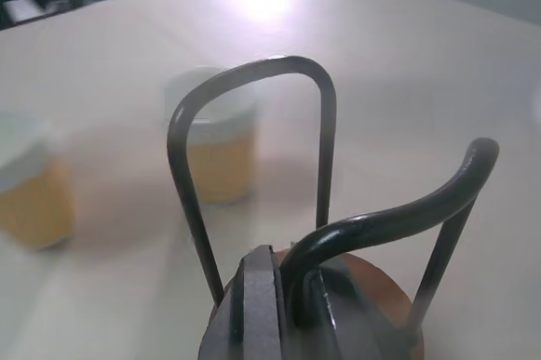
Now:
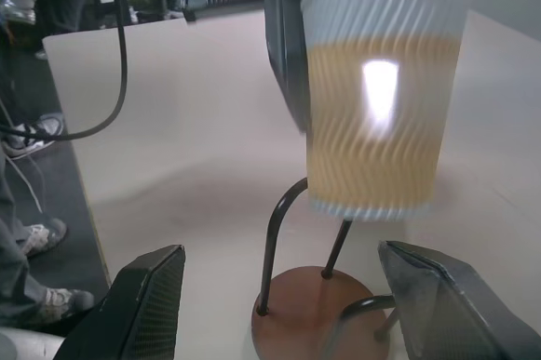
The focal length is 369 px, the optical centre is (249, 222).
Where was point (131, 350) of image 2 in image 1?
on the gripper
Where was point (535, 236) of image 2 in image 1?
hidden
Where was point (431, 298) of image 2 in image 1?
on the gripper
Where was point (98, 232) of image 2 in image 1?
out of view
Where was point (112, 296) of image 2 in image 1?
on the gripper
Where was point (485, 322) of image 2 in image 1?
on the gripper
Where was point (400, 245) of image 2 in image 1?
on the gripper
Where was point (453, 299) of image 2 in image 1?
on the gripper
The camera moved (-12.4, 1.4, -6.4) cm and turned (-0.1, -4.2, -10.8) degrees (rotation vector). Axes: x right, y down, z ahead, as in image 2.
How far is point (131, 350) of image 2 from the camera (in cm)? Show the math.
Match in image 1: it moves with the camera, so can't triangulate
Depth ≈ 6.2 cm
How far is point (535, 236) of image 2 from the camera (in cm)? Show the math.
Match in image 1: hidden, so can't triangulate
Depth ≈ 35.7 cm
